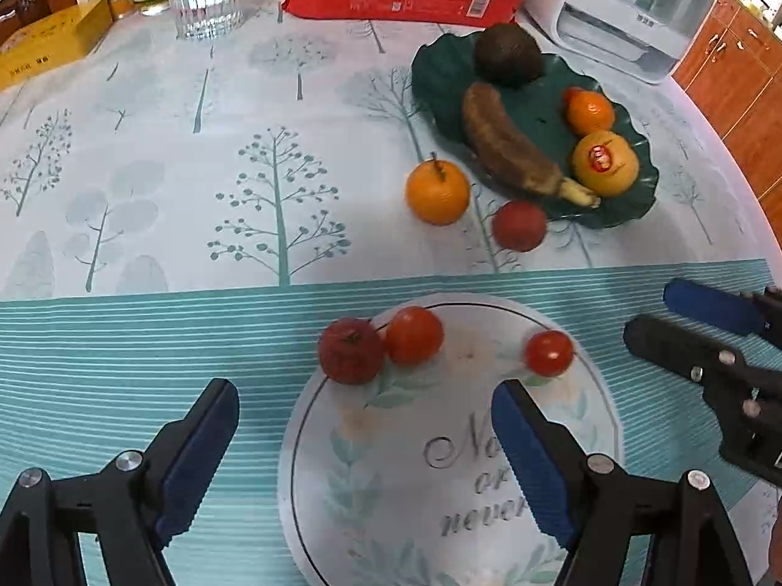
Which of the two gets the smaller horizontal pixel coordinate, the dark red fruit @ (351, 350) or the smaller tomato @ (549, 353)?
The dark red fruit

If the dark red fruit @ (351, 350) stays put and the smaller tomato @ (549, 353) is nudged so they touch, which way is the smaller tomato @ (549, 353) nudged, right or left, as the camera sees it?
Left

